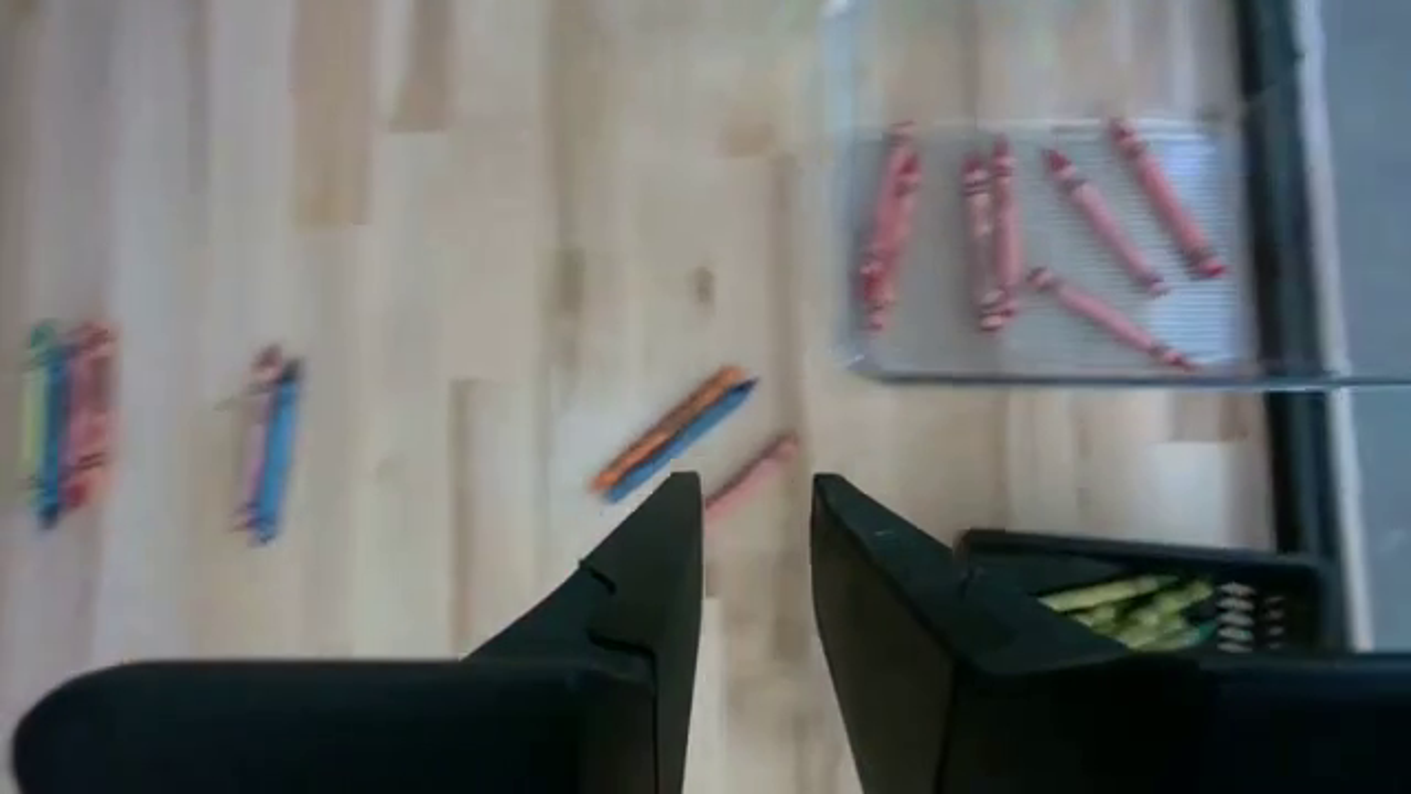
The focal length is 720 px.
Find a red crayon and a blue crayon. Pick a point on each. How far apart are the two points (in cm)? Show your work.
Red crayon: at (1202, 261), depth ~ 34.8 cm
Blue crayon: at (292, 378), depth ~ 36.0 cm
Gap across the image ~ 45.7 cm
Depth gap = 36.0 - 34.8 = 1.2 cm
Straight-line distance = sqrt(gap across the image**2 + depth gap**2) = sqrt(45.7**2 + 1.2**2) = 45.7 cm
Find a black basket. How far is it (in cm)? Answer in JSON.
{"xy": [1266, 616], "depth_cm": 31.5}
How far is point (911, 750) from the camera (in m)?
0.071
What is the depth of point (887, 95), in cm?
36.6
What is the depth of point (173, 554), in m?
0.356
